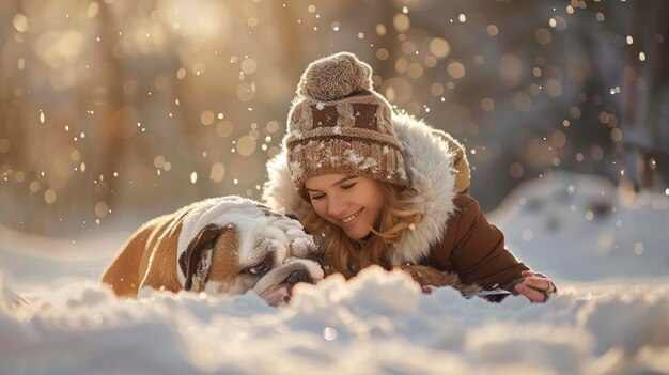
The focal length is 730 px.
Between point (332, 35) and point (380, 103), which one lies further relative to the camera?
point (332, 35)

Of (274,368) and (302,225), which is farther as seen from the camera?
(302,225)

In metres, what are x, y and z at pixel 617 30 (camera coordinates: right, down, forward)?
(3.75, -2.09, 9.66)

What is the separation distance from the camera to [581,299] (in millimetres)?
2188

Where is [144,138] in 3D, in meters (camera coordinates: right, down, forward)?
(-2.93, -0.76, 11.23)

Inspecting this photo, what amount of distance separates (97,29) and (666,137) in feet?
24.8

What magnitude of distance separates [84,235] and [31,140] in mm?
1903

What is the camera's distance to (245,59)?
10.5 meters

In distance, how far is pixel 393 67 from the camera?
10.8 meters

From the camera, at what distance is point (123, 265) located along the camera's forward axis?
3.68 meters

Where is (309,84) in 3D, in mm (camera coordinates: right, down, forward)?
(-120, -491, 3482)

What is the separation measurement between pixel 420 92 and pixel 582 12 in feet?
8.34

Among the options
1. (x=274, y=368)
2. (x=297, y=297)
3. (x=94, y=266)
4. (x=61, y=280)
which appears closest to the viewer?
(x=274, y=368)

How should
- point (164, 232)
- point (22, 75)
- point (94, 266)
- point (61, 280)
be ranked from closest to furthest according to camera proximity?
point (164, 232) < point (61, 280) < point (94, 266) < point (22, 75)

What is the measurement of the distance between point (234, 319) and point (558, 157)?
9.15m

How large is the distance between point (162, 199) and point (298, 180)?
8.13m

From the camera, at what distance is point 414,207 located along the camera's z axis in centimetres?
342

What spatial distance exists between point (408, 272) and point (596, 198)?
518 centimetres

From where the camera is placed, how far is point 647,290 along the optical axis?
7.70 ft

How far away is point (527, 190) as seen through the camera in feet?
26.7

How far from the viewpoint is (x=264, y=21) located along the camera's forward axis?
1044 centimetres

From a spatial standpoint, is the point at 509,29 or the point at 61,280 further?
the point at 509,29

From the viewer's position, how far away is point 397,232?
345 centimetres
